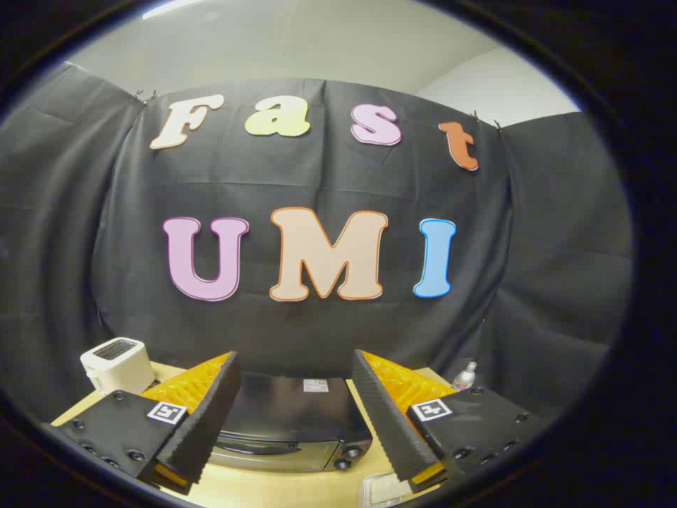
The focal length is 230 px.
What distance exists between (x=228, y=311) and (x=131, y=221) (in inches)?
21.14

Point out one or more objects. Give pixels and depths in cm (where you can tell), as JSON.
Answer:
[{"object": "small clear bottle", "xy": [464, 377]}, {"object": "wooden table", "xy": [268, 487]}, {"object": "white pop-up toaster", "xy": [116, 363]}, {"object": "black toaster oven", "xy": [289, 420], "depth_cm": 27.8}]

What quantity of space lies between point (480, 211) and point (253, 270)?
92.5 cm

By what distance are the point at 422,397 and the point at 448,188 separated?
0.90 meters

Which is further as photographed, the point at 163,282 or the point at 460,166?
the point at 460,166

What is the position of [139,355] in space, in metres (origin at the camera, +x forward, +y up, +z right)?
(0.402, -0.330, -0.545)

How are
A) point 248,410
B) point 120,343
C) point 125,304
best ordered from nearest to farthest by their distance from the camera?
point 248,410 → point 120,343 → point 125,304

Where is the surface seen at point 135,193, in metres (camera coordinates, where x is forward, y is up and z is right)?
(0.580, 0.276, -0.735)

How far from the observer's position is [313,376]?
0.72 meters

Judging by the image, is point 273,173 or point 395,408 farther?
point 273,173

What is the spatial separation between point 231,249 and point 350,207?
401 millimetres

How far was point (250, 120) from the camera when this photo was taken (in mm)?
658

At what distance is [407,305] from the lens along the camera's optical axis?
773 millimetres

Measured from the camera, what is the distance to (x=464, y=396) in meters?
0.07

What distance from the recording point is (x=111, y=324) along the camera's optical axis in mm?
550

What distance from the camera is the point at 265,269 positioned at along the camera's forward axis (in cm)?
67.5

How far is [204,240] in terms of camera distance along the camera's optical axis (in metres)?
0.64

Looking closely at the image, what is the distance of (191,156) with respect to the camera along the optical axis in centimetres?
62.3
